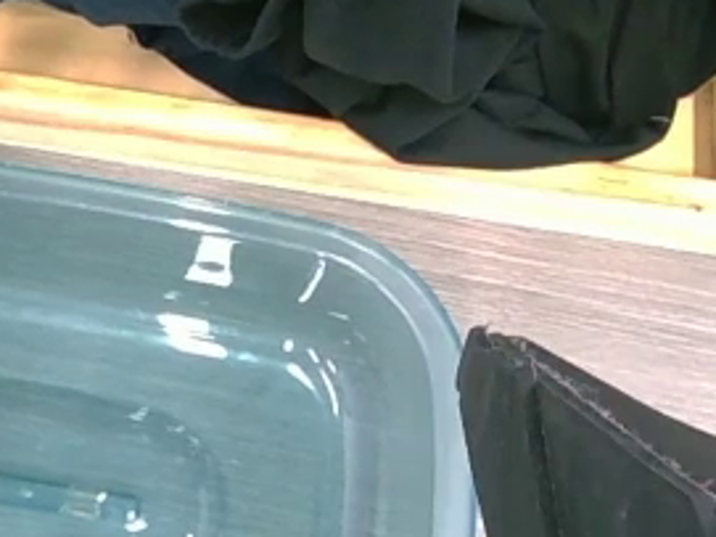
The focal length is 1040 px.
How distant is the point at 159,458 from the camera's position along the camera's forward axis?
472 millimetres

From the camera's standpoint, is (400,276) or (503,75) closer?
(400,276)

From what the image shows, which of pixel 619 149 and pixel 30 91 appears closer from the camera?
pixel 30 91

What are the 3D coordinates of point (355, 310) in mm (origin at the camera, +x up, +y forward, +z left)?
(-18, 458, 2)

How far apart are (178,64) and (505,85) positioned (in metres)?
0.168

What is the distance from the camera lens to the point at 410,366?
445 millimetres

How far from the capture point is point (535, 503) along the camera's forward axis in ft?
0.434

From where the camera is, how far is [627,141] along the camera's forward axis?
0.515 metres

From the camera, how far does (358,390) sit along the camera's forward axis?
479mm

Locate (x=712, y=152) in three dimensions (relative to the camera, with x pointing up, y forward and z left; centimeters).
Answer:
(5.9, 55.2, -17.5)

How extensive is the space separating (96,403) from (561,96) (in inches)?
10.30

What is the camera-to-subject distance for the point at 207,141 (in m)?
0.488

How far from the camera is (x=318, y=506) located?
480 mm

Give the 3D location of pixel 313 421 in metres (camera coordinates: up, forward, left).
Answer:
(-0.072, 0.492, 0.022)

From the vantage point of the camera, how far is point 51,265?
1.537 ft

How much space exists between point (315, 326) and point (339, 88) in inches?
4.26

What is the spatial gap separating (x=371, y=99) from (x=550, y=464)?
36.2 cm

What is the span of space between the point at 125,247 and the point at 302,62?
0.377 feet

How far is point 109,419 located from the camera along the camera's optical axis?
1.553 feet

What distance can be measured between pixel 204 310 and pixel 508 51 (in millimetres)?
180
